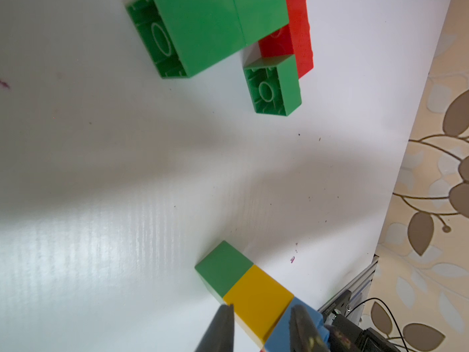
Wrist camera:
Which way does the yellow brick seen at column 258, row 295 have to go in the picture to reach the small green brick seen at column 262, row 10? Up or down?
up
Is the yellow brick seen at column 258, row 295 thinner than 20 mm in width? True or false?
false
